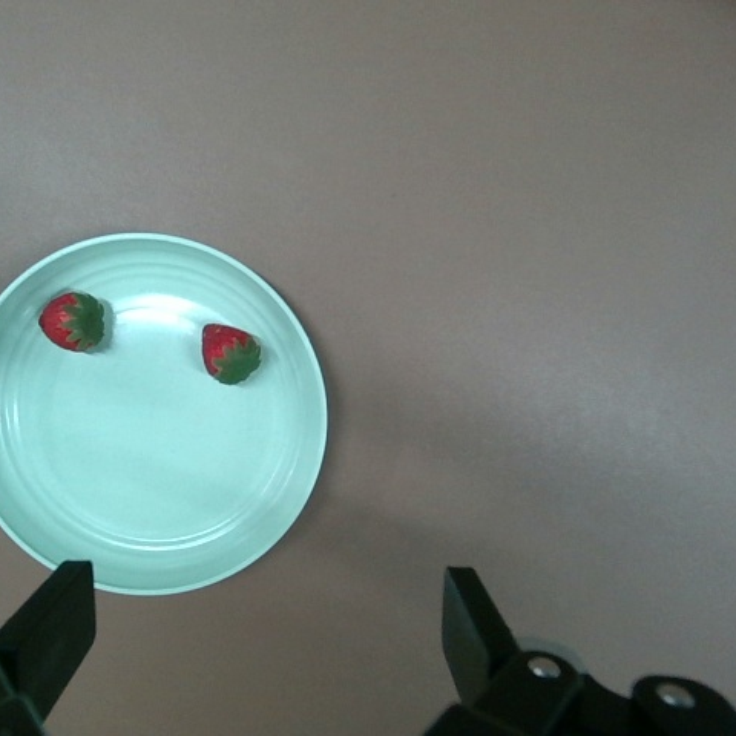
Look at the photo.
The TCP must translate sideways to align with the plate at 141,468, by 0.086 m left.
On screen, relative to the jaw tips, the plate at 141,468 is higher.
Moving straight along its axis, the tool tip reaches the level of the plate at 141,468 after 0.182 m.
